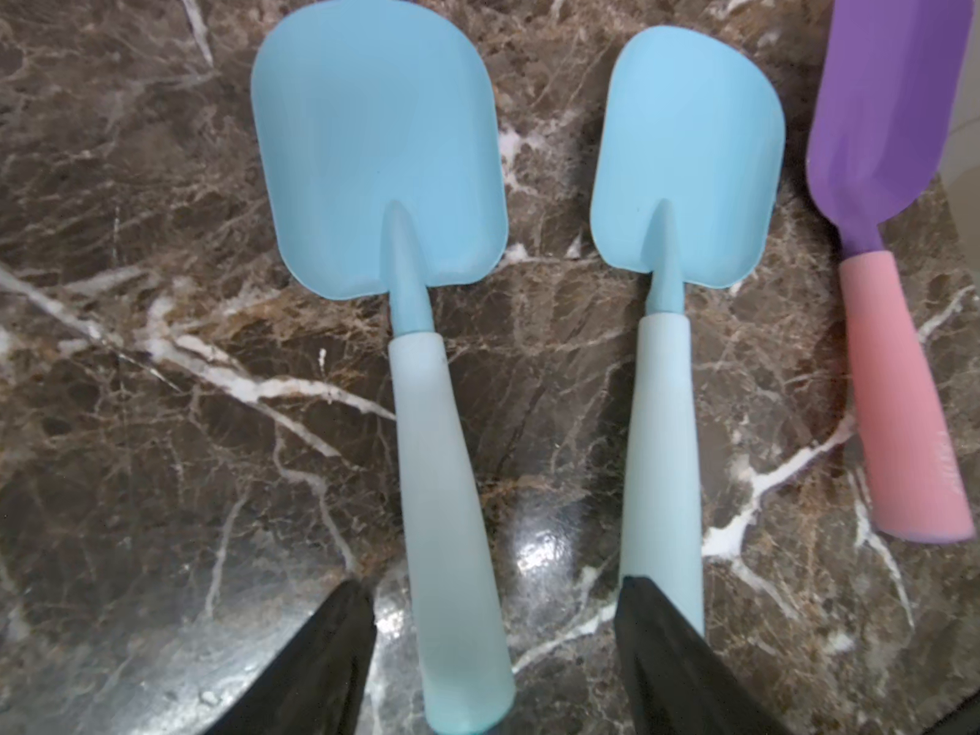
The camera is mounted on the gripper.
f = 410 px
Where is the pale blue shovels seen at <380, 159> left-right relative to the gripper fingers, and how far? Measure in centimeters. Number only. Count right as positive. -3.7
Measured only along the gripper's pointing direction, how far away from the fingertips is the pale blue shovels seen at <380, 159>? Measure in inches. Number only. 3.1
